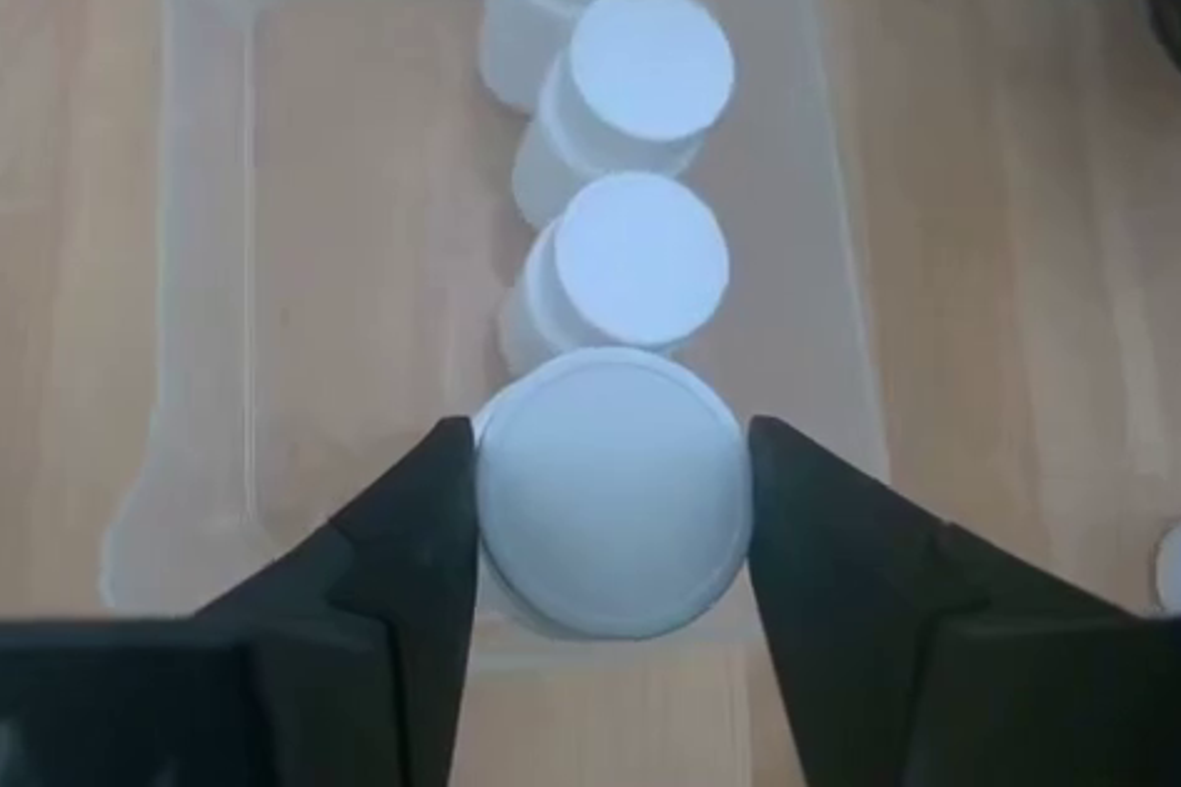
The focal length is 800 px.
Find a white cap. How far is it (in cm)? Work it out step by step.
Pixel: (610, 460)
Edge pixels: (614, 348), (614, 638)
Span in the image = 638 - 348 = 290 px
True span ≈ 3.3 cm
Distance from the camera = focal length × true span / span in the image = 800 × 3.3 / 290 = 9.1 cm
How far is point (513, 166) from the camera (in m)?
0.232
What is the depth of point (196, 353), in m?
0.209
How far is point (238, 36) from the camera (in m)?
0.228
